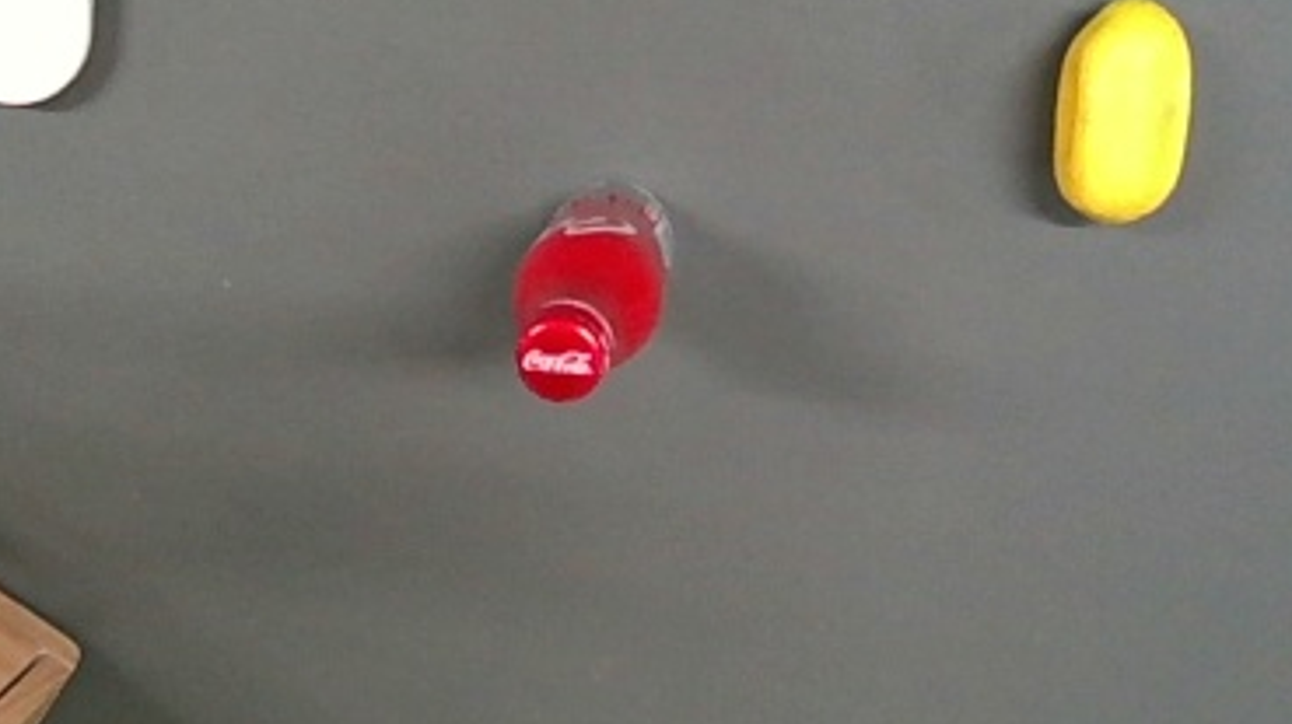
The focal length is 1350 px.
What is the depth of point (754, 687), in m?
0.62
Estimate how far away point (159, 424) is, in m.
0.61
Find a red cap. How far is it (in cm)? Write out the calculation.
Pixel: (568, 344)
Endpoints: (565, 306), (565, 400)
Apparent size = 400 - 306 = 94 px
True size: about 2.8 cm
Depth = focal length * true size / apparent size = 1350 * 2.8 / 94 = 40.2 cm
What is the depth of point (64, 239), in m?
0.59
